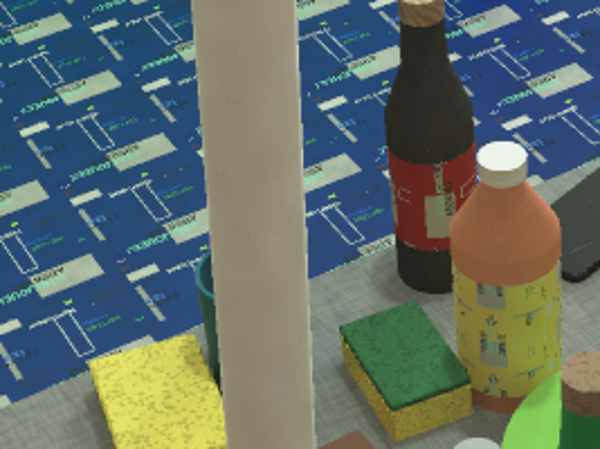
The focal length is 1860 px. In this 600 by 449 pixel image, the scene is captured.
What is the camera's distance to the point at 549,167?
2881mm

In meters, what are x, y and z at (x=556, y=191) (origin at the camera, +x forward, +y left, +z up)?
(1.394, -0.192, 0.025)

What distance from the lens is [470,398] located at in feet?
3.97

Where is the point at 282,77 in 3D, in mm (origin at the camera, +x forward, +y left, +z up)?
(824, 8, 64)

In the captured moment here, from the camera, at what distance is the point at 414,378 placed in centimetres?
120.3

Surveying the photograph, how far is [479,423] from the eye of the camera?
1.21 m

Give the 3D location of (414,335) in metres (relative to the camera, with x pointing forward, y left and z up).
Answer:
(1.235, -0.076, -0.074)

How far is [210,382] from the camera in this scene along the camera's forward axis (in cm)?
123.0

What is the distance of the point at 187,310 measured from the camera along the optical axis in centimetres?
270.4

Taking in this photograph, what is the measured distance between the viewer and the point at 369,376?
121.2cm

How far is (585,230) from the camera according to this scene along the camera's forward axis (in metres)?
1.34

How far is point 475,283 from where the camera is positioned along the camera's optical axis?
115.6 cm
